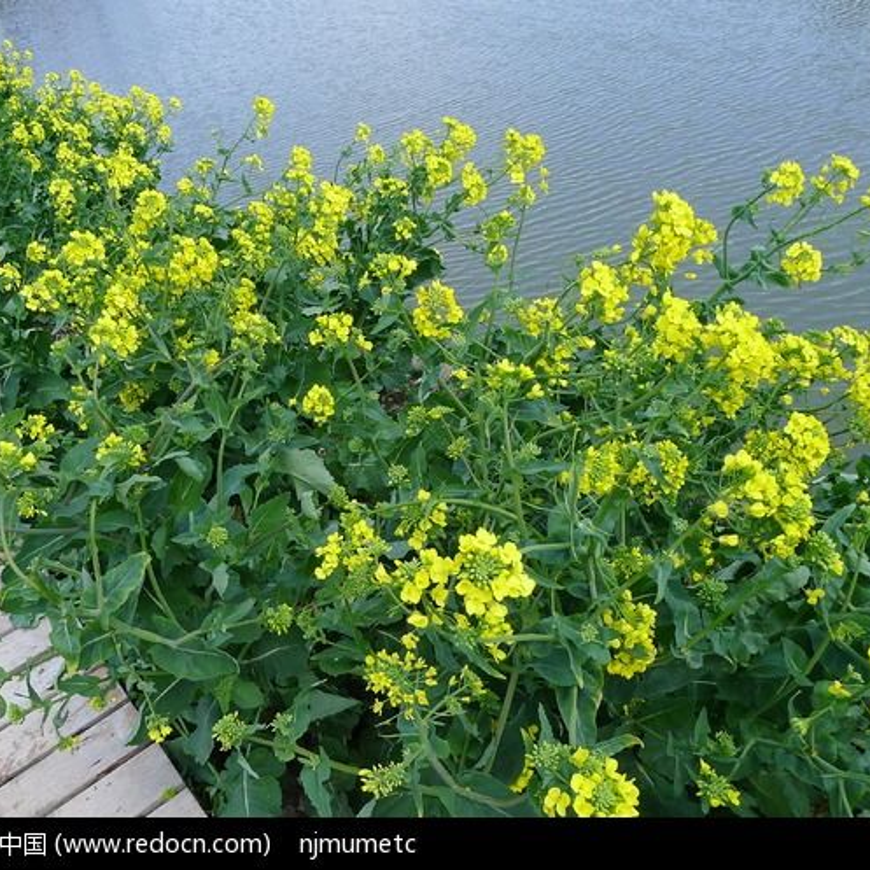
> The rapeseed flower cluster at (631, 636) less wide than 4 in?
Yes
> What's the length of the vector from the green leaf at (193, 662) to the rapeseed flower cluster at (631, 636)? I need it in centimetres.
About 63.5 cm
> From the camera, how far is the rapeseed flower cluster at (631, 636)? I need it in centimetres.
About 156.5 cm
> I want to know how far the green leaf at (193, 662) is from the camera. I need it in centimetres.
About 164.6 cm
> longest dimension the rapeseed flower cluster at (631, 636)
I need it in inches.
About 4.8 in
